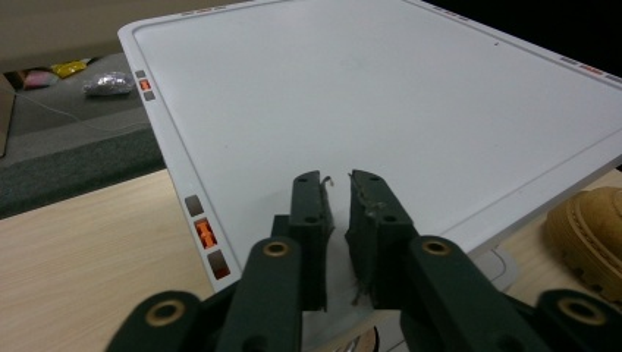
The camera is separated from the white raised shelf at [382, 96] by 17 centimetres.
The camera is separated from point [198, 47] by 21 centimetres.
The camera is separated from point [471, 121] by 16 centimetres.
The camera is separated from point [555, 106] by 17 centimetres.
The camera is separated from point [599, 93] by 17 centimetres.
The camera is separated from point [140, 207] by 33 centimetres.
